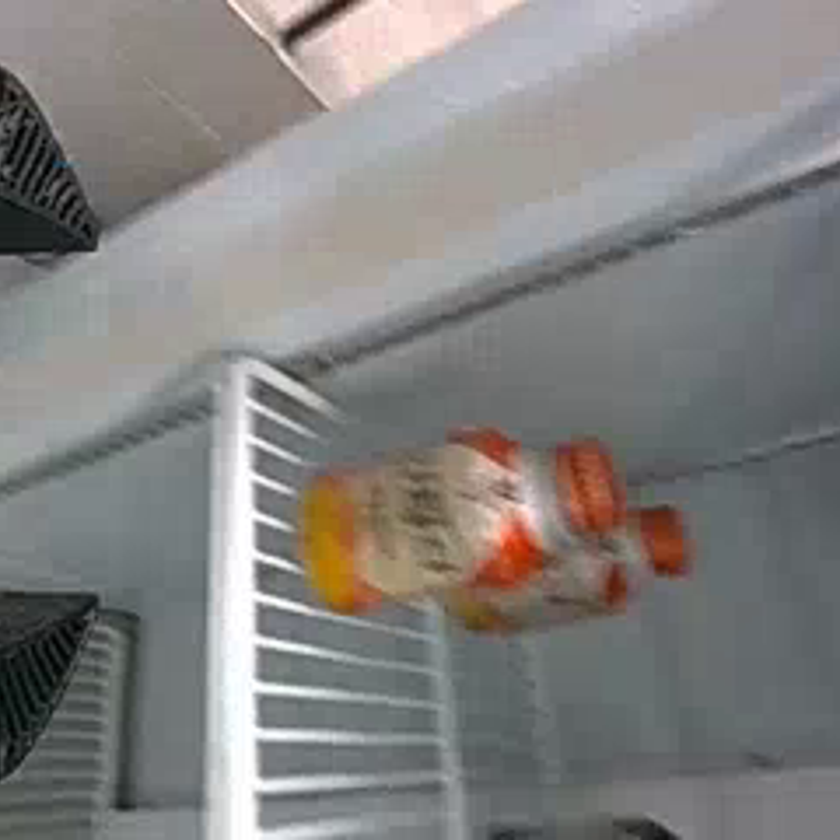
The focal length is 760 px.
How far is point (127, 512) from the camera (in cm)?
53.6
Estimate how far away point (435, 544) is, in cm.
29.3
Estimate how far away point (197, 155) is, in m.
1.222
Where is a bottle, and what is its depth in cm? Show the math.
Location: (435, 519)
Edges: (303, 539), (621, 487)
Size in the image = sqrt((621 - 303)**2 + (539 - 487)**2) = 322 px
Actual size ~ 12.9 cm
Distance from the camera = focal length * actual size / size in the image = 760 * 12.9 / 322 = 30.4 cm
